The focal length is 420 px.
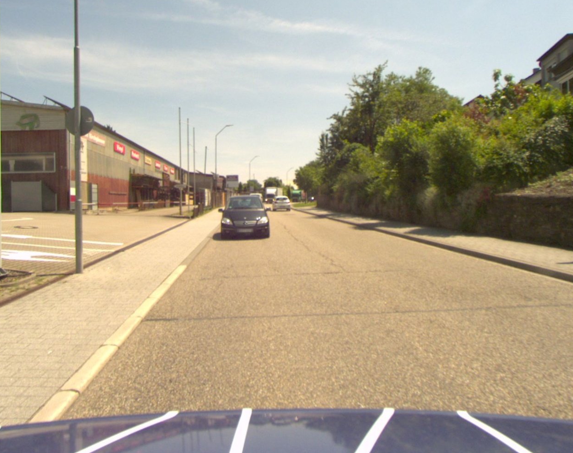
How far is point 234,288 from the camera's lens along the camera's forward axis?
300 inches

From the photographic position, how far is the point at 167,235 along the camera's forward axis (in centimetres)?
1657

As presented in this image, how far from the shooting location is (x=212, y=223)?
24.1m

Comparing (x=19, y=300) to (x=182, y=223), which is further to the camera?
(x=182, y=223)

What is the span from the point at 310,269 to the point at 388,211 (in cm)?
1384

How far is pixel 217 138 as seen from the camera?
4711 cm

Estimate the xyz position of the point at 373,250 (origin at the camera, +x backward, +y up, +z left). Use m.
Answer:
(-12.18, -0.66, -2.36)

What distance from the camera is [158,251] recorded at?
473 inches

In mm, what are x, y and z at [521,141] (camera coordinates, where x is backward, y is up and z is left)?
(-14404, 2819, -7597)

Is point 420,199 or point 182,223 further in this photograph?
point 182,223

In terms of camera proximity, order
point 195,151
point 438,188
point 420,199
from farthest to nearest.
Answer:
point 195,151
point 420,199
point 438,188

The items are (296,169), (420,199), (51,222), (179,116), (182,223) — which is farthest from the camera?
(296,169)

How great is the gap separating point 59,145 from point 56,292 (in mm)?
21587

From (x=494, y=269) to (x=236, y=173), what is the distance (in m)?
64.1

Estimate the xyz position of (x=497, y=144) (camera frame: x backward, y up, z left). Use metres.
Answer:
(-13.76, 2.60, -6.54)

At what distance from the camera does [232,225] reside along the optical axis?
14841mm

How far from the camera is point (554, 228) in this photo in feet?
34.6

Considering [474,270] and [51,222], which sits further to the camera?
[51,222]

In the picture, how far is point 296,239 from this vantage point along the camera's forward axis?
15440 millimetres

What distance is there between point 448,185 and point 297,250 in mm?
6029

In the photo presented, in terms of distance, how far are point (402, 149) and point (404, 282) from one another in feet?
39.6

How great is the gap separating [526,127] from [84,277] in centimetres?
1404

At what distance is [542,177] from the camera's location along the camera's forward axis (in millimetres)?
13158
